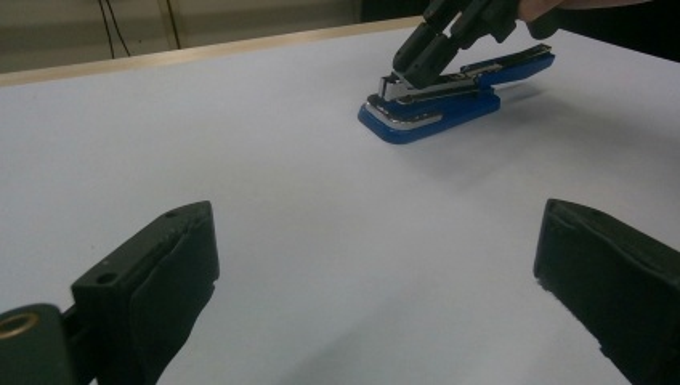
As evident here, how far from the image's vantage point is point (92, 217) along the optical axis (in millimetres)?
196

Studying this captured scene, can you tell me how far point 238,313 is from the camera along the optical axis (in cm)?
16.0

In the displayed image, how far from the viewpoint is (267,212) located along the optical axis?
20.8 centimetres

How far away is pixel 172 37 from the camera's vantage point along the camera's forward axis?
1.304 meters

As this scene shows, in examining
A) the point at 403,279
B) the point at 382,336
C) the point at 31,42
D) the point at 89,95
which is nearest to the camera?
the point at 382,336

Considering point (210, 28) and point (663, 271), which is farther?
point (210, 28)

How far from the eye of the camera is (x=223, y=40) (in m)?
1.425

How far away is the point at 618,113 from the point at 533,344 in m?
0.296

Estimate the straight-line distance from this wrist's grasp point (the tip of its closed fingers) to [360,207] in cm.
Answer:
10.3

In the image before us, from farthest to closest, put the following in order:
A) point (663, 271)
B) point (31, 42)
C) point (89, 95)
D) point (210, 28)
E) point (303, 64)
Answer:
point (210, 28)
point (31, 42)
point (303, 64)
point (89, 95)
point (663, 271)

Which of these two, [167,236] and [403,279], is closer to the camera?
[167,236]

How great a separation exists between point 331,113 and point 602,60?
15.35 inches

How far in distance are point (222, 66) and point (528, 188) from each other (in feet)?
1.004

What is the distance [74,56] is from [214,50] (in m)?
1.002

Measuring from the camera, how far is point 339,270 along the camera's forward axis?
0.593 feet

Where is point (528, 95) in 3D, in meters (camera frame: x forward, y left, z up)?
(0.355, -0.193, 0.100)

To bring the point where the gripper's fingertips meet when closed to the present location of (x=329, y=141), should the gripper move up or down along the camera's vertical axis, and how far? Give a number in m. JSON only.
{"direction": "up", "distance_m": 0.047}

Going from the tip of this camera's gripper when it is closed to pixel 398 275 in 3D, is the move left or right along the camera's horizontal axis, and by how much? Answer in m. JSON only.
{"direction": "right", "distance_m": 0.021}

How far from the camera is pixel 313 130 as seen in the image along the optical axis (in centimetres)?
27.8

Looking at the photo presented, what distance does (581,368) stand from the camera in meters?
0.151

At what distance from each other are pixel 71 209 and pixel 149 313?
181mm

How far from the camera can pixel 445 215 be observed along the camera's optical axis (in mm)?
216

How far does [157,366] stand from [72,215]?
175 mm

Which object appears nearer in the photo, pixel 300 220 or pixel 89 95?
pixel 300 220

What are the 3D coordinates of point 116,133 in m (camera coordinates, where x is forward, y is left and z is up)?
(0.258, 0.167, 0.044)

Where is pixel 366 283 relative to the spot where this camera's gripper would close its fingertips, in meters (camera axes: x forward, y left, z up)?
(0.063, -0.004, -0.038)

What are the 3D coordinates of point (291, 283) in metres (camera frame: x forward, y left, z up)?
(0.174, 0.025, -0.045)
